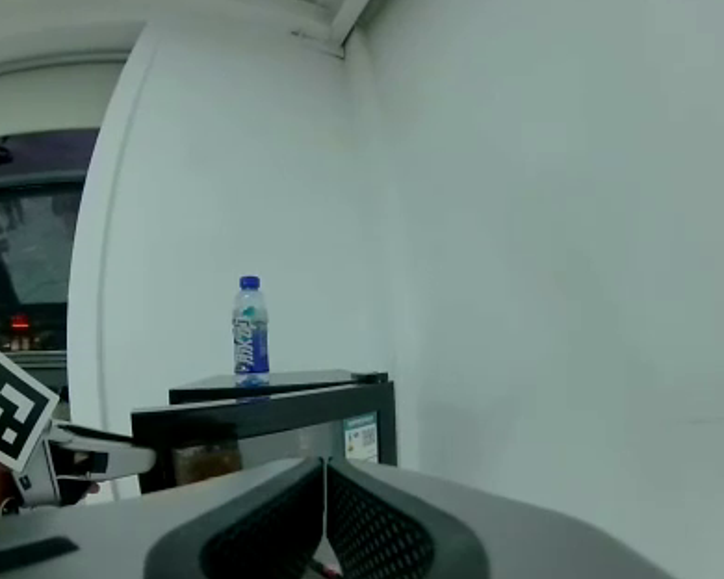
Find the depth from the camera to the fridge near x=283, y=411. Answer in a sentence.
From the viewpoint of this photo, the fridge near x=283, y=411 is 12.6 in away.
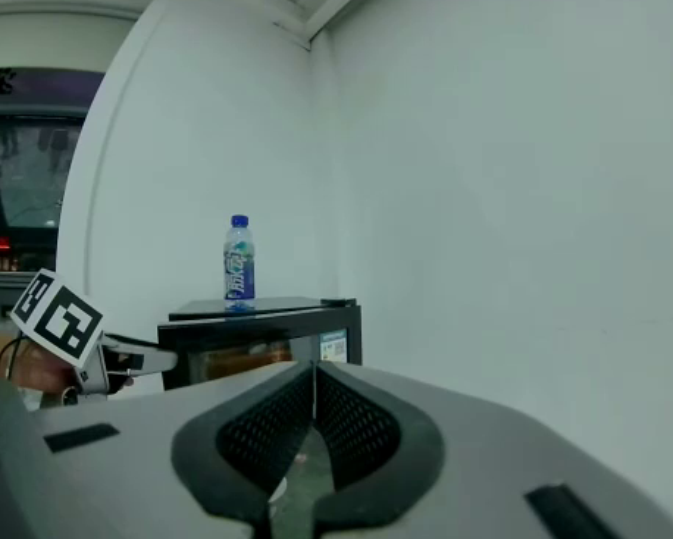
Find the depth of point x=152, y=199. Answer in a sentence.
From the viewpoint of this photo, point x=152, y=199 is 22.8 in away.
